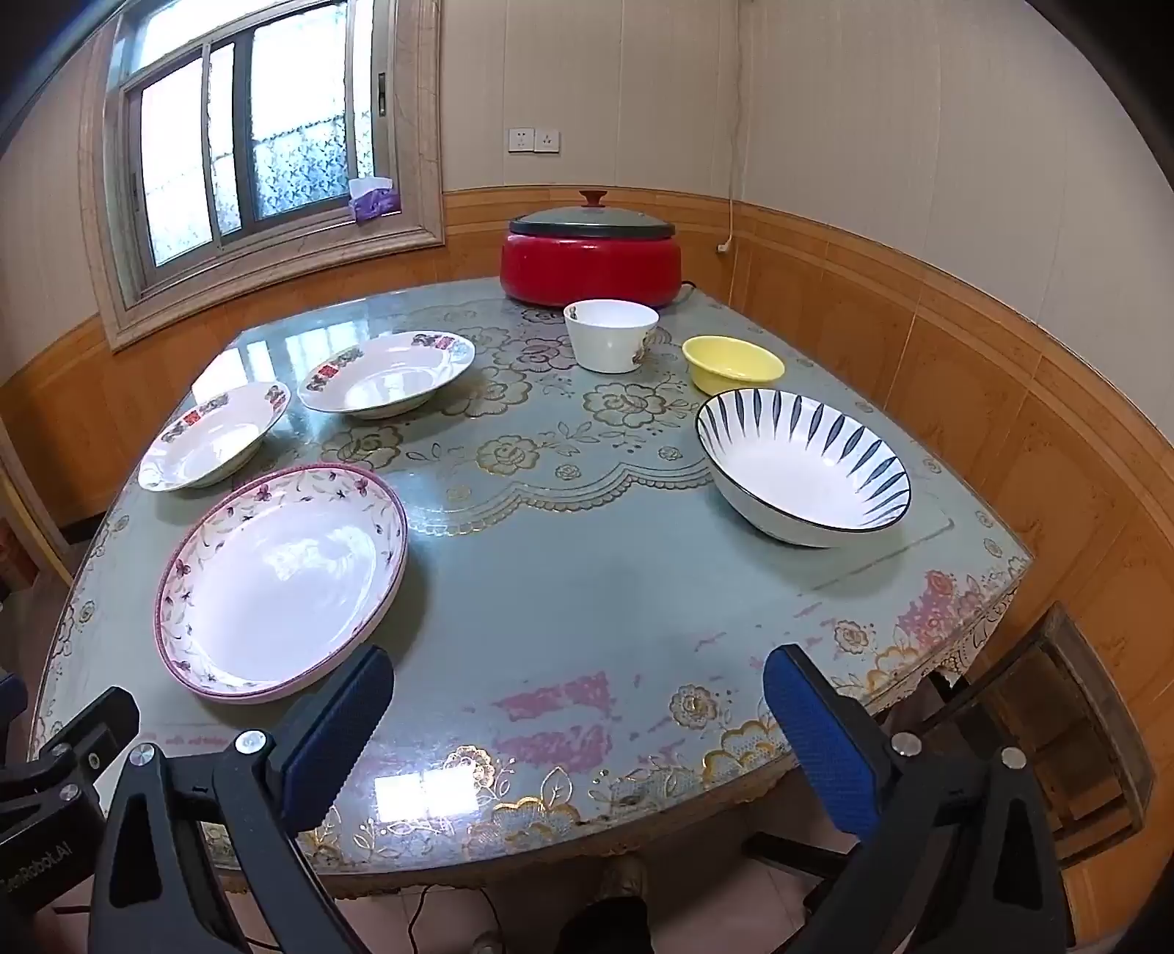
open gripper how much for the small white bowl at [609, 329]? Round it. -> 8 centimetres
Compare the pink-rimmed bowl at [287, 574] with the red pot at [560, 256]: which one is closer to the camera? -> the pink-rimmed bowl
